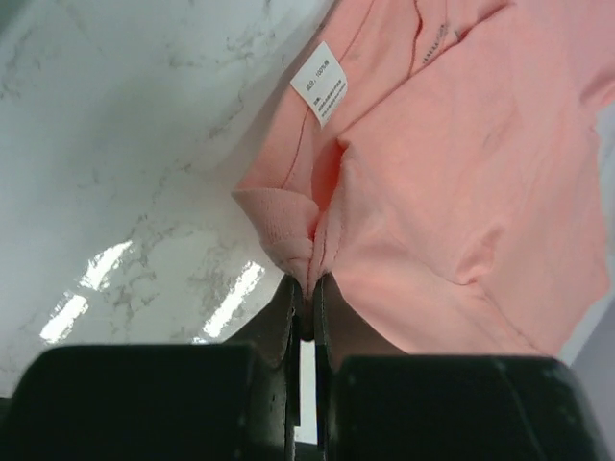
Would the part of the cloth near column 443, row 194 survive a crop that discards the right half of the image?
No.
What sign is the cloth near column 443, row 194's horizontal offset from centre if leftward counts as positive, negative or positive?
Negative.
